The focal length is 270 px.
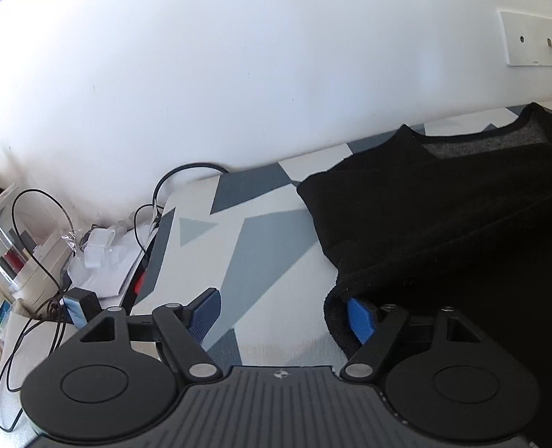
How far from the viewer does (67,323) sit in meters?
0.288

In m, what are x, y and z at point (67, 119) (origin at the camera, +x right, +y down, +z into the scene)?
(-0.344, -0.175, 0.317)

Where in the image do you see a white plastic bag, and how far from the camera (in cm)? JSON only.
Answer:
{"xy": [99, 259], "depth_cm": 36.1}

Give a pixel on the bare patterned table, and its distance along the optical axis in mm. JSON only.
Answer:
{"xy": [250, 252], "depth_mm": 249}

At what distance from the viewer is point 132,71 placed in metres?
0.285

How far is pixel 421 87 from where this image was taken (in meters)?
0.286

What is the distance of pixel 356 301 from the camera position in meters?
0.122

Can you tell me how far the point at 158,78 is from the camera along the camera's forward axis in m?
0.296

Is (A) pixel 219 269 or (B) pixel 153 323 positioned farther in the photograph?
(A) pixel 219 269

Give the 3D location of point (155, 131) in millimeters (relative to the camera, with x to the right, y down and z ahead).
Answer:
(-176, -136, 346)

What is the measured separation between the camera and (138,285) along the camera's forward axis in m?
0.309

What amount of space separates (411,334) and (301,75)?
0.312 m

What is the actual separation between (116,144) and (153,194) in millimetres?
106

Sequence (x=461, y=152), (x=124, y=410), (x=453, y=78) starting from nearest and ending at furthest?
1. (x=124, y=410)
2. (x=461, y=152)
3. (x=453, y=78)

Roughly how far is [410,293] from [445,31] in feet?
1.101

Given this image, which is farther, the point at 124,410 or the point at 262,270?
the point at 262,270

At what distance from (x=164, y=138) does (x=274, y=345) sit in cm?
32.4

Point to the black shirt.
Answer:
[439,223]

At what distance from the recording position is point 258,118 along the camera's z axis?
1.107 feet

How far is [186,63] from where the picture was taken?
0.287m
